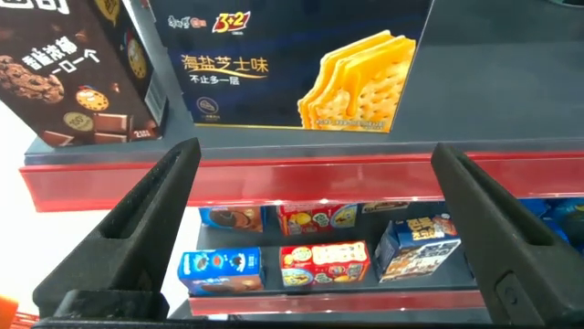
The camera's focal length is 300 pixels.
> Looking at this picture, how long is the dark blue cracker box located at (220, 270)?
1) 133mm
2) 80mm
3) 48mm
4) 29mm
1
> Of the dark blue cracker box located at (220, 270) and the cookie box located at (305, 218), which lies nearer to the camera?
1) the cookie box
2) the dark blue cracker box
2
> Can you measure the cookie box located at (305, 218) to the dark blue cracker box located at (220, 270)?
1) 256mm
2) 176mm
2
